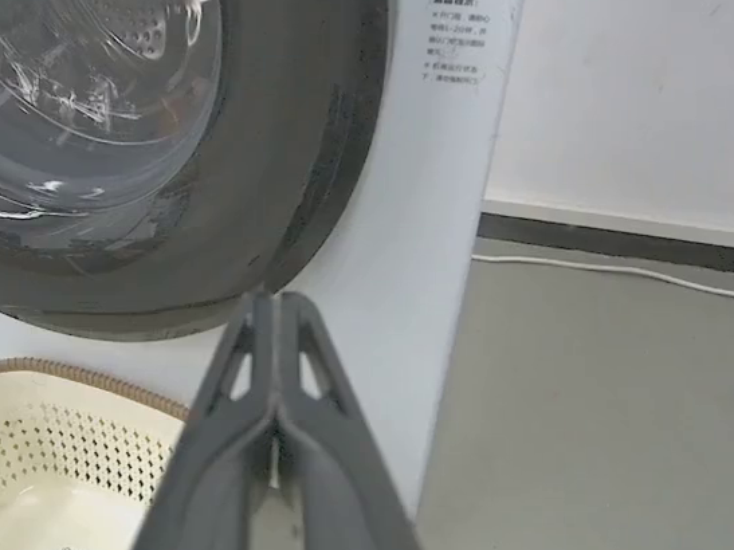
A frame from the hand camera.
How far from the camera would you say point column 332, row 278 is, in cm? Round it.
Approximately 47 centimetres.
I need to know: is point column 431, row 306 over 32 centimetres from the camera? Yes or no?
yes
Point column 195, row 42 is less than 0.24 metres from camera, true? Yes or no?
no
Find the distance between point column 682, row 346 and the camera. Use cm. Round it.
Somewhere near 90 centimetres.
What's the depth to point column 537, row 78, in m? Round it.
Somewhere near 0.91 metres.
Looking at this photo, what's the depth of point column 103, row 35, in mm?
It's 435 millimetres away.
